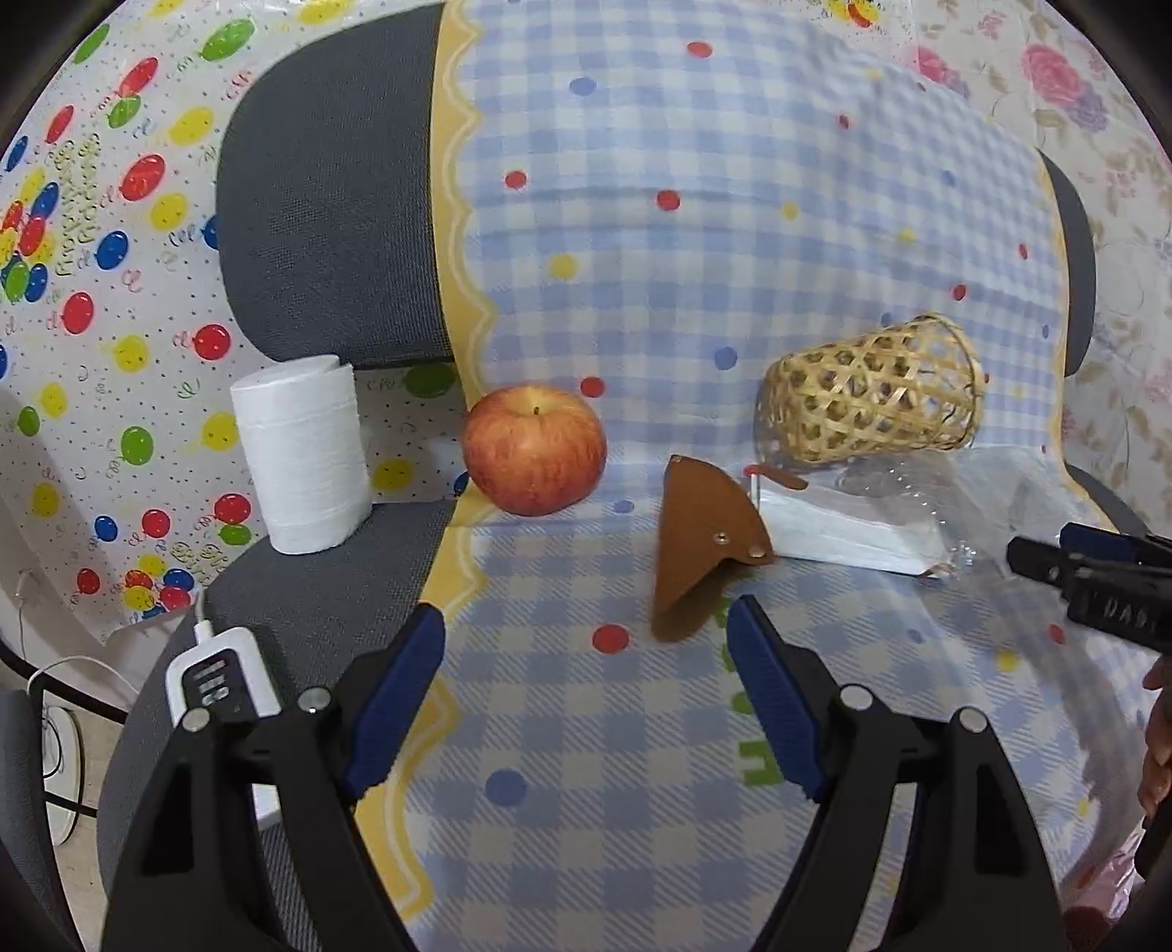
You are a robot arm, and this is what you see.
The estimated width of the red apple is 3 in.
